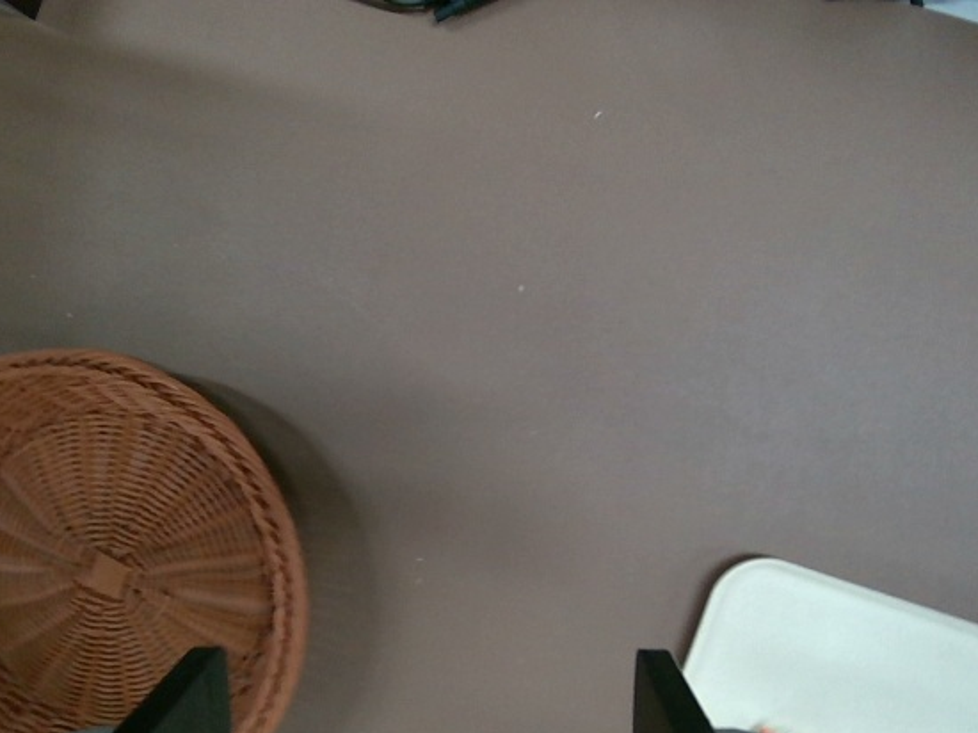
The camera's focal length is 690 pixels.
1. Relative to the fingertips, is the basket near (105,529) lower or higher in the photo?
higher
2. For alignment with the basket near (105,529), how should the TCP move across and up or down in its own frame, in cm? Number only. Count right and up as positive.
[-23.5, -5.4]
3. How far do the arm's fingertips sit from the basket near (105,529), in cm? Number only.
36.8
